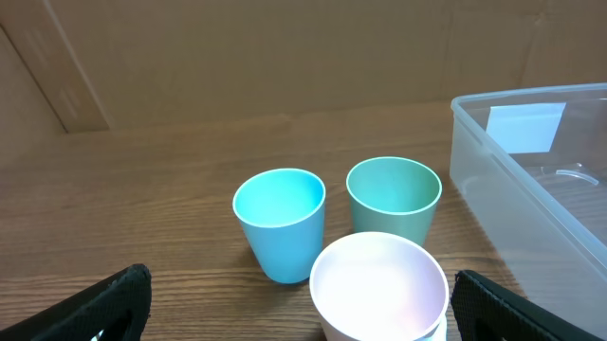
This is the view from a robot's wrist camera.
<question>If you nudge a selection box from the blue cup at pixel 279,198 to the pink cup at pixel 377,279 on this image using arrow keys, do you press left or right?</question>
<answer>right</answer>
<question>If y coordinates were measured upward from the bottom edge of the photo, which of the blue cup at pixel 279,198 or the pink cup at pixel 377,279 would have the smaller y?</question>
<answer>the pink cup</answer>
<question>Which side of the green cup at pixel 395,188 do I put my fingers on to slide it farther from the gripper, left or right, in the camera view?</question>
<answer>left</answer>
